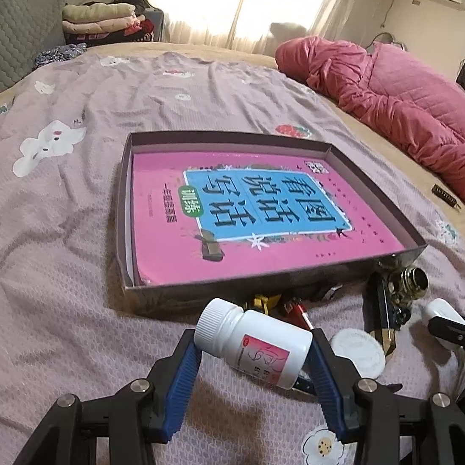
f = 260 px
1. When the pink book is moved over to the white pill bottle, does it end up farther from the camera or closer to it?
closer
2. does moving the white pill bottle to the red tube mean bringing it closer to the camera or farther from the camera?
farther
3. Using the wrist camera's axes, express the position of the shallow dark box located at [241, 295] relative to the red tube located at [298, 309] as left/right, up/down and forward/back distances. (Unit: cm) Use signs: + is left and down and forward.
+4.2, -1.2, -1.6
4. From what you can see, is the white pill bottle too wide to fit between fingers opened to 6 cm?
No
